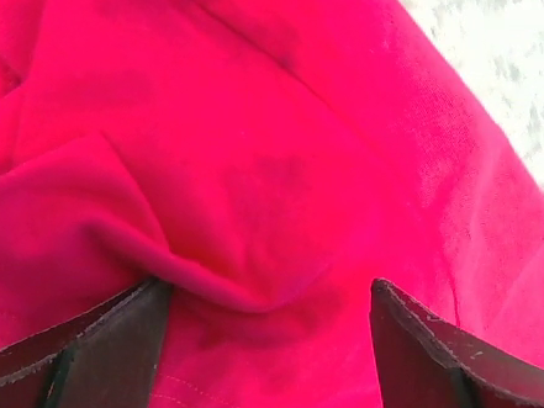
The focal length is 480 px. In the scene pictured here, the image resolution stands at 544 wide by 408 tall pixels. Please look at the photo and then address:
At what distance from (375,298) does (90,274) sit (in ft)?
0.268

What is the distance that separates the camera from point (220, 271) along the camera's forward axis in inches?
5.96

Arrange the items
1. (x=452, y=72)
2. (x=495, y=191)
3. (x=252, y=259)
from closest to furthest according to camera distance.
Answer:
(x=252, y=259) → (x=452, y=72) → (x=495, y=191)

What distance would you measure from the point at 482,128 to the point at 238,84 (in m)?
0.119

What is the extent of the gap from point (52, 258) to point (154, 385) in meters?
0.050

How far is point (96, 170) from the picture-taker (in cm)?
13.1

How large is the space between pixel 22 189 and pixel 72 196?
0.039ft

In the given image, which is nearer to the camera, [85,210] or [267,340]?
[85,210]

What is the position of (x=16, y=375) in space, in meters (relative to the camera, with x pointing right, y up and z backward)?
(-0.039, -0.026, -0.073)

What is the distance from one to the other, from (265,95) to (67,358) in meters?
0.102

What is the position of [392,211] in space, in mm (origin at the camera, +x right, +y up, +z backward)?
(47, -3, -185)

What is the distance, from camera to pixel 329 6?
6.42 inches

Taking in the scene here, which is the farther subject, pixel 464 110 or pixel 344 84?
pixel 464 110

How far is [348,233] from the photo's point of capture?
0.171 meters

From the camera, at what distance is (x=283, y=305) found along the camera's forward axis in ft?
0.532

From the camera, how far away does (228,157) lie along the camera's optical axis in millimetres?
151

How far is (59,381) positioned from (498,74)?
0.716 ft

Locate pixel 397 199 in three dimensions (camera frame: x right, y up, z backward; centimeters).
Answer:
(4.9, 0.2, -18.7)

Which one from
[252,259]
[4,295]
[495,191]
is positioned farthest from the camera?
[495,191]

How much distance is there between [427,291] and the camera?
200 millimetres

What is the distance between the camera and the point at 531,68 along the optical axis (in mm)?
233

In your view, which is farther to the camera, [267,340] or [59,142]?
[267,340]

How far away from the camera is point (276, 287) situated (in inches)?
6.26
